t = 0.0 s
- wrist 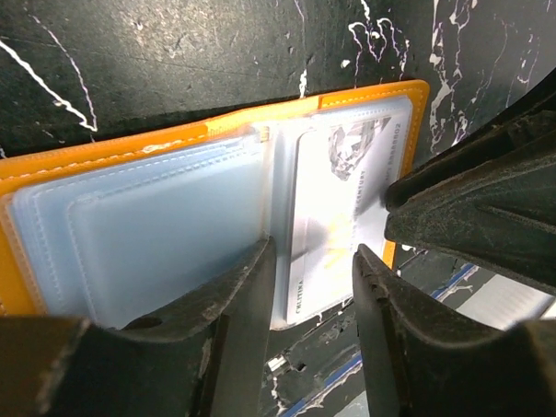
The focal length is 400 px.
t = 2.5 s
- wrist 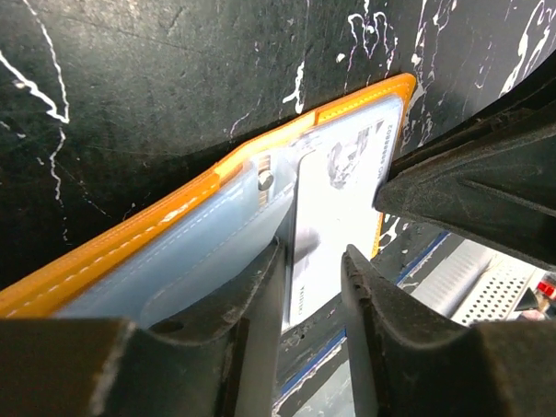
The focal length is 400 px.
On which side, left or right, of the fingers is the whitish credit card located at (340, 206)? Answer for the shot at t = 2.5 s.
right
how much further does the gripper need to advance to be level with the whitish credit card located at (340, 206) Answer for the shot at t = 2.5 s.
roughly 1.7 centimeters
